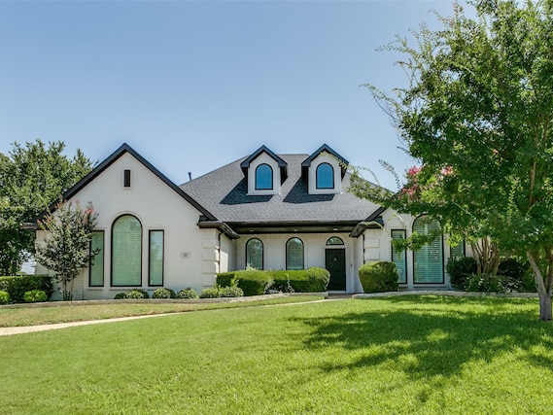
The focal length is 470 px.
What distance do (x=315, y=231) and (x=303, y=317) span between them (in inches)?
458

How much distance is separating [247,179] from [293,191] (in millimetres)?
2598

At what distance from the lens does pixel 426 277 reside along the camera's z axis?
1918 centimetres

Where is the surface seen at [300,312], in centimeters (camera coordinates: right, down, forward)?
(57, 249, 1119)

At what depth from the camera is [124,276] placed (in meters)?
18.4

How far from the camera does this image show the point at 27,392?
6.98m

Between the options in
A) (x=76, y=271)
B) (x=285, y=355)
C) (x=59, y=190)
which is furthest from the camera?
(x=59, y=190)

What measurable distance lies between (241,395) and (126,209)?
13922 millimetres

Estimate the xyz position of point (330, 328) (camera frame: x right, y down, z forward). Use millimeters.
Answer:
(1024, 2273, 8907)

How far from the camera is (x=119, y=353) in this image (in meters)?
8.42

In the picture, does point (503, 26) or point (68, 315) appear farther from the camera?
point (68, 315)

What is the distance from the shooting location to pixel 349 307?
38.3 ft

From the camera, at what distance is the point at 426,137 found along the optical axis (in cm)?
949

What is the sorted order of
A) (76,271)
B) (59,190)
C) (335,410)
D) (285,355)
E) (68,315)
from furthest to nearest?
(59,190)
(76,271)
(68,315)
(285,355)
(335,410)

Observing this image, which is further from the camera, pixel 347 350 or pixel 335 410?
pixel 347 350

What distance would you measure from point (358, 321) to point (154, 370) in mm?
4157

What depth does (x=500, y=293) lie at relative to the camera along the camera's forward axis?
624 inches

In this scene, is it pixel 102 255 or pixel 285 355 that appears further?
pixel 102 255

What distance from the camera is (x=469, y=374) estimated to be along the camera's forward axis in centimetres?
613

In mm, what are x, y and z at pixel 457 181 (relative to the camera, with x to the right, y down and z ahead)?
(3559, -517, 9377)

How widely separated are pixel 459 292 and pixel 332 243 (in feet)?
22.8

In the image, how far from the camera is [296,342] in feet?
26.0

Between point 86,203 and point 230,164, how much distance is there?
9492mm
